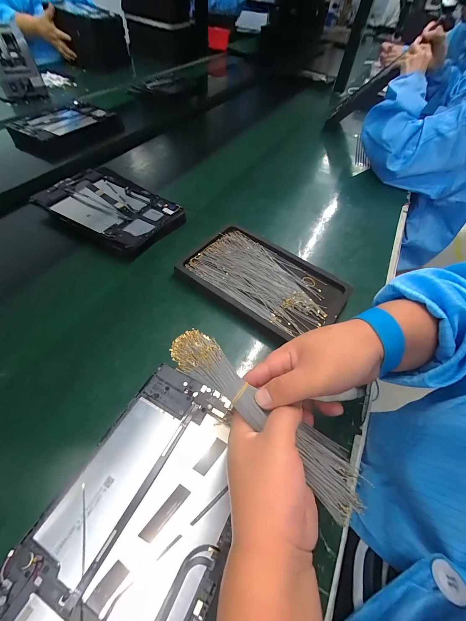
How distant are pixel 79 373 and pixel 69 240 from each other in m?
0.274

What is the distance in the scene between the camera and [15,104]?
30.01 inches

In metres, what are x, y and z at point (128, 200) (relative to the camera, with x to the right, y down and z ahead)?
(-0.200, -0.212, 0.495)

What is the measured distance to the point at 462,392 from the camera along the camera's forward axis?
0.210 m

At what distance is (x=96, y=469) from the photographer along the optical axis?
9.43 inches

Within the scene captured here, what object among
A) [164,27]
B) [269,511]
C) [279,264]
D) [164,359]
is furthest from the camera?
[164,27]

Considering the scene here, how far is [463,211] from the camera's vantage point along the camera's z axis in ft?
2.262

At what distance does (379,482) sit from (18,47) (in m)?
1.272

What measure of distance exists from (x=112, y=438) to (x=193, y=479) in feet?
0.296

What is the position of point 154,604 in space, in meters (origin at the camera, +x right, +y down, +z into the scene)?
(-0.058, 0.219, 0.193)

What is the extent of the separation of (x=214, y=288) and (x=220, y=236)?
119 millimetres

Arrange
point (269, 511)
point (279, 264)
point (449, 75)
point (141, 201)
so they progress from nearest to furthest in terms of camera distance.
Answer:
point (269, 511) < point (279, 264) < point (141, 201) < point (449, 75)

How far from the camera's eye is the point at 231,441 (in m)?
0.202

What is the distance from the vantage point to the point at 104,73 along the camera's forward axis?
1.061m

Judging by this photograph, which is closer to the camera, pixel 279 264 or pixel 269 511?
pixel 269 511

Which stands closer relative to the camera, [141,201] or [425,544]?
[425,544]

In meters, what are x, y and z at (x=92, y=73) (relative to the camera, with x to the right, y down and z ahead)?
(-0.579, -0.981, 1.067)

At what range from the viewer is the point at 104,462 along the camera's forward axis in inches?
9.57

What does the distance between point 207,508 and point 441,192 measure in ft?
2.761

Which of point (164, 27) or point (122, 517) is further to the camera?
point (164, 27)

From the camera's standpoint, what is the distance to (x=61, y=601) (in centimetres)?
18.8

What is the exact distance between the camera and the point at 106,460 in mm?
244

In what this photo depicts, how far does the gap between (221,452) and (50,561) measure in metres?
0.151
